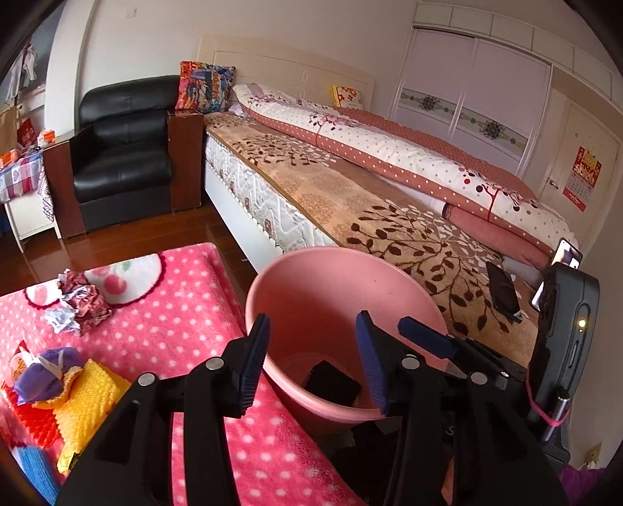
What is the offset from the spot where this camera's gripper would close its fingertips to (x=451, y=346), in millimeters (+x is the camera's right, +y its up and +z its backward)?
(113, -39, -31)

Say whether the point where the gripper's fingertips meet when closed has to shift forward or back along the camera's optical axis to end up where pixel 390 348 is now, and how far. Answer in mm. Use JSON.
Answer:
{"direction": "back", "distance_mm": 43}

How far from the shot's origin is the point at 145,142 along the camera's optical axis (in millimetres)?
1049

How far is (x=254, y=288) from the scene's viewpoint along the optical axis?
0.23m

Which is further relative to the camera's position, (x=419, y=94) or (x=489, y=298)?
(x=419, y=94)

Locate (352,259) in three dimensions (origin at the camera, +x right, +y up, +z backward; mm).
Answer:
(55, -4, -329)

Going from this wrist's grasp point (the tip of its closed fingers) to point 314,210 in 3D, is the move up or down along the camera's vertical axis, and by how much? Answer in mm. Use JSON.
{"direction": "up", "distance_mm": 132}

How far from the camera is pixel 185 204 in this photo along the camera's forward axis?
1190 mm

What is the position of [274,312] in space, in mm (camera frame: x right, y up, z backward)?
(-44, -65, -270)

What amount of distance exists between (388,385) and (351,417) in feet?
0.37

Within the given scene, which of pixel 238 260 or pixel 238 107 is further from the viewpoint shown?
pixel 238 107

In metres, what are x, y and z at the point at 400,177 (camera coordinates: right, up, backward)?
(0.235, 0.212, -0.588)

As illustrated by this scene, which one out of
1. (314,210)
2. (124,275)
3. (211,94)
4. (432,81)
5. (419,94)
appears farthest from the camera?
(419,94)

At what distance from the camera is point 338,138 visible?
2.340ft

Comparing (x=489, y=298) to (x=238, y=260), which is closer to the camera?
(x=489, y=298)

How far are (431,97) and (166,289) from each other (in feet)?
10.08

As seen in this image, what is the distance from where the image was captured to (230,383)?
7.0 cm

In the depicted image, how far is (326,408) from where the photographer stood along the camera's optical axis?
0.15 m

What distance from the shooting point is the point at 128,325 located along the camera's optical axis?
0.626 ft

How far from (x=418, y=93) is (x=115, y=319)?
126.97 inches

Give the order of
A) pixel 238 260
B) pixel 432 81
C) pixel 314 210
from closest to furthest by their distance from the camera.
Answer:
pixel 314 210 → pixel 238 260 → pixel 432 81

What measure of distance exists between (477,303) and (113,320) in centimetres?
49.9

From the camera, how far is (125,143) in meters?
1.02

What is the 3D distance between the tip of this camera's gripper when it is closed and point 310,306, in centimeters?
21.2

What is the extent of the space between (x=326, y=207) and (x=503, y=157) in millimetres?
2412

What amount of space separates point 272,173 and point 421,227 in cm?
40.0

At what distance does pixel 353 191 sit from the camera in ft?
1.80
